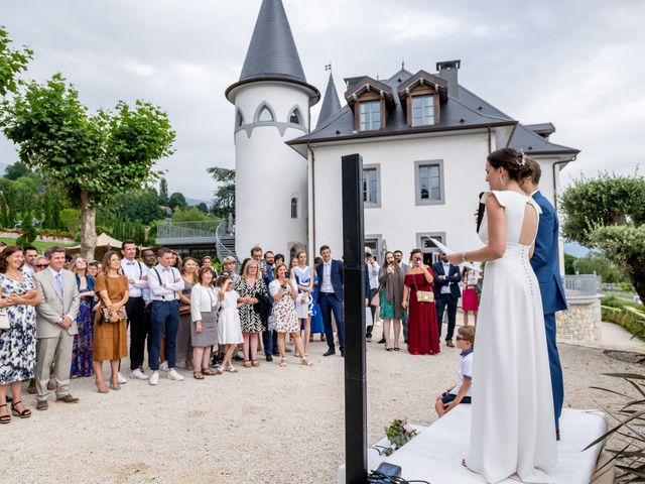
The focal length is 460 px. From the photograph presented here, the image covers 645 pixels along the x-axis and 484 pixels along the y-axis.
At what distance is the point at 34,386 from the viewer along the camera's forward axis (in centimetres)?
654

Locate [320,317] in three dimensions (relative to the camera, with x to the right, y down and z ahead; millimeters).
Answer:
(-33, 1639, 10125)

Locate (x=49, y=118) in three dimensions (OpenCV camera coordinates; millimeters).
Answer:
(-8415, -3811, 14320)

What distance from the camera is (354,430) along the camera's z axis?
283cm

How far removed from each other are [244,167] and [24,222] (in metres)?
34.9

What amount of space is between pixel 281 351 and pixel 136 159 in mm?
10945

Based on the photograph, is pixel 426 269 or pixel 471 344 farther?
pixel 426 269

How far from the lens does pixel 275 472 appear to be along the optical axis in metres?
3.82

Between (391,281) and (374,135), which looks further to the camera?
(374,135)

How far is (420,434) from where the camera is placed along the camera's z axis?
367 cm

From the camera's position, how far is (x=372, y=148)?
20047mm

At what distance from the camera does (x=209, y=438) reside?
460 cm

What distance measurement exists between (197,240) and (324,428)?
27.9m

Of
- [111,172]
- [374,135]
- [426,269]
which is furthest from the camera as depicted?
[374,135]

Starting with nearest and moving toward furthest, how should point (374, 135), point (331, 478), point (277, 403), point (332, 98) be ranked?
point (331, 478), point (277, 403), point (374, 135), point (332, 98)

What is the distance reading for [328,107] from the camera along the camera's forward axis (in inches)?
1282

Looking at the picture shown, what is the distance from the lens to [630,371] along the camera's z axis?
7754mm

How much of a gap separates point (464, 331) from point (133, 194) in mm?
14415

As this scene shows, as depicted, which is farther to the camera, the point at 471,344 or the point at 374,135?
the point at 374,135

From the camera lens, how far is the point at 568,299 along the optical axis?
17453mm

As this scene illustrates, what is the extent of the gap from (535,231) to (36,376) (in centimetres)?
574

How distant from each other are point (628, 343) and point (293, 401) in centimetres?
1698

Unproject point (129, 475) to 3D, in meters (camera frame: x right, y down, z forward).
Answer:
(-1.56, 1.89, 3.76)
